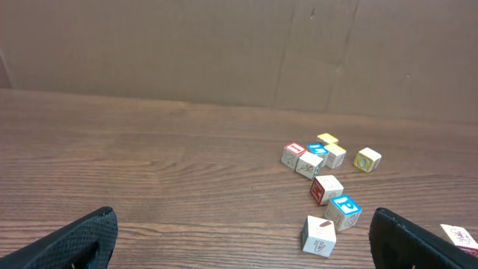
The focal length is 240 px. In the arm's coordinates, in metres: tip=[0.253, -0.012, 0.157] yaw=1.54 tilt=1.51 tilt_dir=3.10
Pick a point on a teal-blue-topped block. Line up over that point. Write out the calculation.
Teal-blue-topped block: at (343, 211)
Going straight down, the gripper lands: below the image
Error right in the image: about 0.147 m
Error up in the image: about 0.145 m
Image right, in the arm's axes = (cos(yaw), sin(yaw)) = (cos(1.54), sin(1.54)) = (0.031, 1.000)
Image up, in the arm's axes = (-sin(yaw), cos(yaw)) = (-1.000, 0.031)
Move = error right * image right + error up * image up = 0.147 * (0.031, 1.000) + 0.145 * (-1.000, 0.031) = (-0.140, 0.151) m
New position = tip + move = (0.253, -0.012) + (-0.140, 0.151) = (0.113, 0.139) m
Length of the move = sqrt((-0.140)^2 + 0.151^2) = 0.206 m
Lined up to begin with (within 0.02 m)? 0.206 >= 0.02, so no
